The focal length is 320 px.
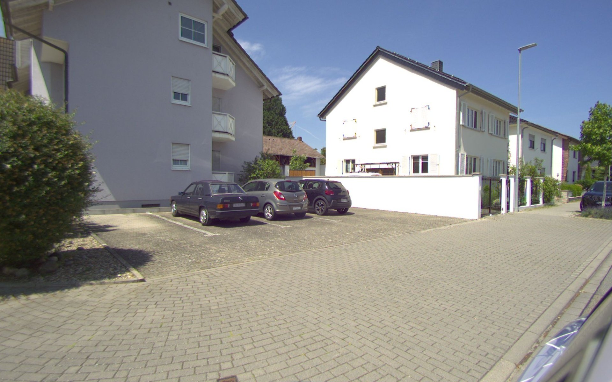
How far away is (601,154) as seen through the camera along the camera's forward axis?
47.7 ft

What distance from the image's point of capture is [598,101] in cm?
1556

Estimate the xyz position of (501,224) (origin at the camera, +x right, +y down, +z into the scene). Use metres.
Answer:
(7.12, 1.27, 11.28)

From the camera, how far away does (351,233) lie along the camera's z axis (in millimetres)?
8750

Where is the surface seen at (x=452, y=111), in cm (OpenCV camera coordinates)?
(862, -418, 1809)

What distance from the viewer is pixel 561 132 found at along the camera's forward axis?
32.3 m

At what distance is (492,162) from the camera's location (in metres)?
21.3

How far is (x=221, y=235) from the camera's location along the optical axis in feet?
26.9

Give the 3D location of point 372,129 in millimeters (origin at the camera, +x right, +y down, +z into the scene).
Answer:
(4973, -3949, 22321)

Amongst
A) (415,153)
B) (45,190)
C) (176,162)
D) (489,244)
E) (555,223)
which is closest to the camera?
(45,190)

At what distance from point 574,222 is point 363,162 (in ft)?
41.5

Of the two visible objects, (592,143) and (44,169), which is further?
(592,143)

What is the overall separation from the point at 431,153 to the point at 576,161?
33489 mm

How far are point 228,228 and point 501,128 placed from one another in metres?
22.2

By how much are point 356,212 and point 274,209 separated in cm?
452

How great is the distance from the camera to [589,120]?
15146 millimetres

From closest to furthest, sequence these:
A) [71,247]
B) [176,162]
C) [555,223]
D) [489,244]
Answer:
[71,247], [489,244], [555,223], [176,162]

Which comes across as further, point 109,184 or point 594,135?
point 594,135

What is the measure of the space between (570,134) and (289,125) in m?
51.3

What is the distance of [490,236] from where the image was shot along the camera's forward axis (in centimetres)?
890

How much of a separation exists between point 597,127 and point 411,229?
12119 millimetres

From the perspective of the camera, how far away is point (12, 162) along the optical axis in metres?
3.81

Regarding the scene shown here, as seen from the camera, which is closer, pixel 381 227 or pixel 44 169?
pixel 44 169
